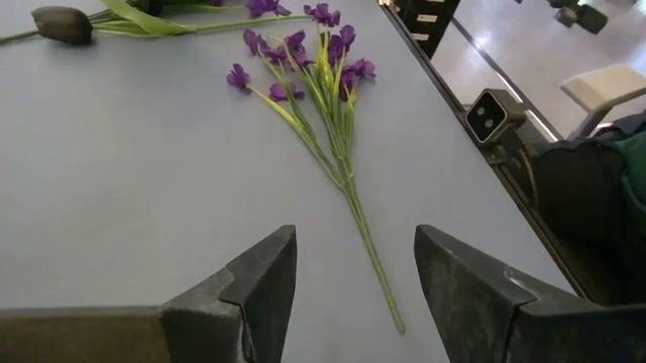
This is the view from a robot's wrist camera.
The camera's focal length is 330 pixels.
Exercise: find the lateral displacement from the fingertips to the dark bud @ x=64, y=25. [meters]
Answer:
left 0.270m
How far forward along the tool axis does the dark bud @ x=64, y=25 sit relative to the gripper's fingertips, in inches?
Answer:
about 10.1in
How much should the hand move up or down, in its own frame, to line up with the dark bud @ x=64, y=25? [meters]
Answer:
up 0.094m
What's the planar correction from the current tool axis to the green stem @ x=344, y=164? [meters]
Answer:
right 0.006m, down 0.030m
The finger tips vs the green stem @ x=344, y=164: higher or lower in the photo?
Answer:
lower
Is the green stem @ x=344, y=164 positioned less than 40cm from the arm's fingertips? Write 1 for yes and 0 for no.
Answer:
1
